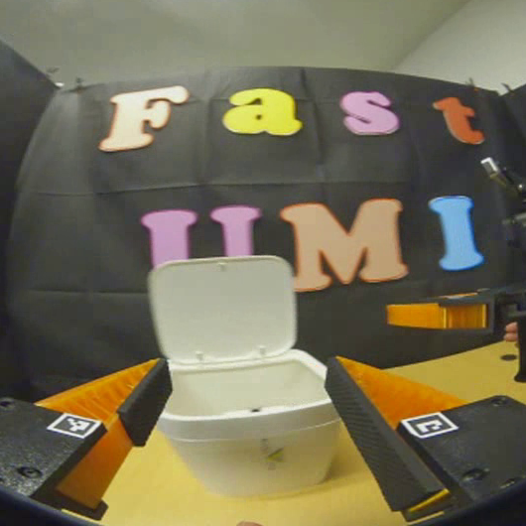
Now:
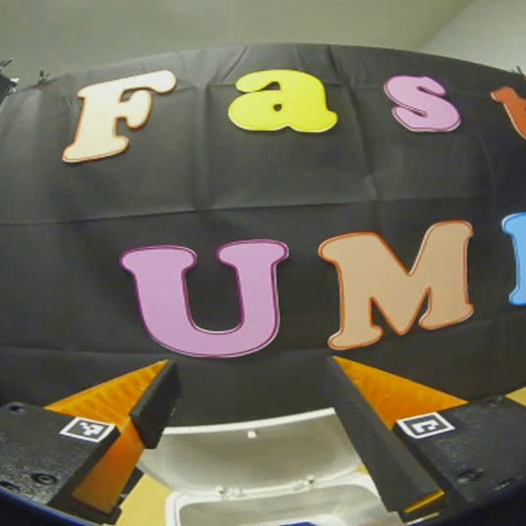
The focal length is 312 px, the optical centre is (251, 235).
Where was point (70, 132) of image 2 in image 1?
[106, 129]
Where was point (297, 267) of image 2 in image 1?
[266, 224]
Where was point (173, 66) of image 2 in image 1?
[185, 83]
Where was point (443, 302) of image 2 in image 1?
[378, 260]
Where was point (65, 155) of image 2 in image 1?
[102, 145]
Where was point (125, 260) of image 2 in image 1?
[145, 219]
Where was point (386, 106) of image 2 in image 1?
[340, 116]
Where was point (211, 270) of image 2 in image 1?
[206, 226]
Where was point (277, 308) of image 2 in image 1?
[251, 253]
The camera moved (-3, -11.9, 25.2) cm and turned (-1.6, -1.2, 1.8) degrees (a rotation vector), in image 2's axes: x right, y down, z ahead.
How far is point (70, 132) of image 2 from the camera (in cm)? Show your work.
In image 1: (106, 129)
Lens distortion: too large to triangulate
Estimated depth: about 62.7 cm
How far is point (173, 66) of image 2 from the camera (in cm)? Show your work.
In image 1: (185, 83)
Lens distortion: too large to triangulate
Estimated depth: about 69.9 cm
